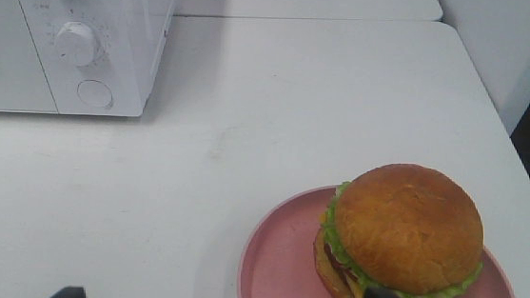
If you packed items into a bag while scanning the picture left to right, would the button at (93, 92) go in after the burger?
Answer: no
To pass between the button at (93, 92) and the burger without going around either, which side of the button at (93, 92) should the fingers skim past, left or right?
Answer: right
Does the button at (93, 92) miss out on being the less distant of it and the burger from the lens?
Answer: yes
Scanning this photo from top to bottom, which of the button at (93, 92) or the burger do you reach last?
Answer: the burger
